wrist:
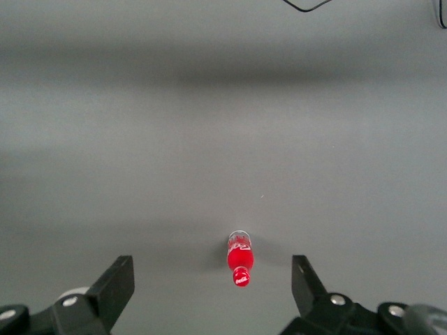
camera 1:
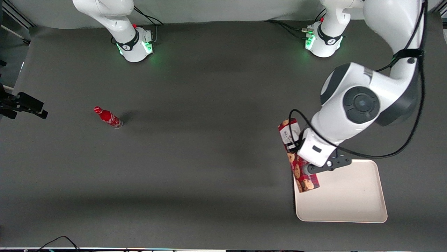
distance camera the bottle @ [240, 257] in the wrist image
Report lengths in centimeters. Approx. 56 centimetres.
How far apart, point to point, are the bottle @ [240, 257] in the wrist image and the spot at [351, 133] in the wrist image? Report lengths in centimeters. Approx. 36 centimetres.
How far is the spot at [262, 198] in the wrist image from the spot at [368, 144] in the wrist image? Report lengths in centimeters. Approx. 26 centimetres.
